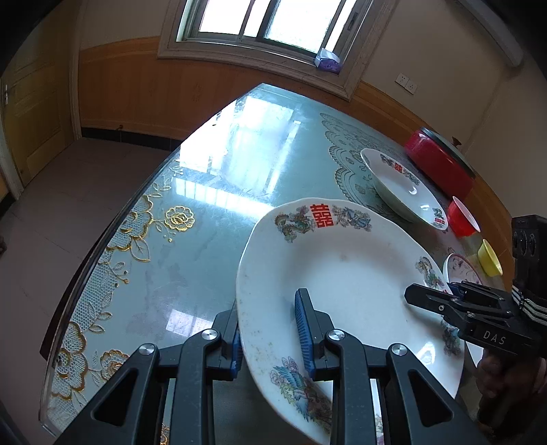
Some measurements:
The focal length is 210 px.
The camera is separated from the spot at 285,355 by 89mm.
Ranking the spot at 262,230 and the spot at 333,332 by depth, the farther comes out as the spot at 262,230.
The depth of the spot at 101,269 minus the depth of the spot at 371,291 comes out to -45mm.
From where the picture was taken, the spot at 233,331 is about 84mm away.
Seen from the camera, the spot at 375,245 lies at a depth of 184mm.
